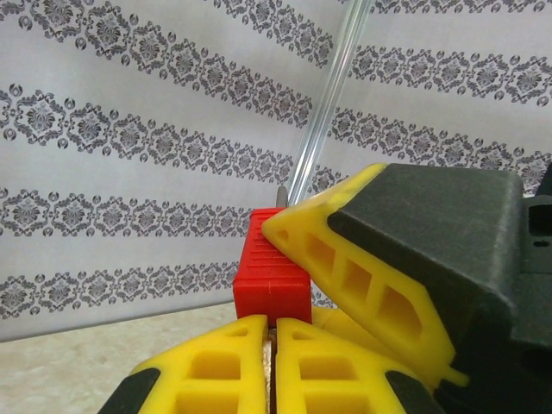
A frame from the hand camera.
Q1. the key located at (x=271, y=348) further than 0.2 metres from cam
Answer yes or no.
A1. no

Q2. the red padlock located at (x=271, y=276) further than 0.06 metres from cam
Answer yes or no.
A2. yes

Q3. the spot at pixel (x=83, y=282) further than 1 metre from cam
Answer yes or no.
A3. no

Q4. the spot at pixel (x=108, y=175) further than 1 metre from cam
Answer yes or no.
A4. no

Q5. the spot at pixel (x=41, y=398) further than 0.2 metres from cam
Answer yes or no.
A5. yes

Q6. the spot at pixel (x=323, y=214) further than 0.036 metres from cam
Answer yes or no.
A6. yes

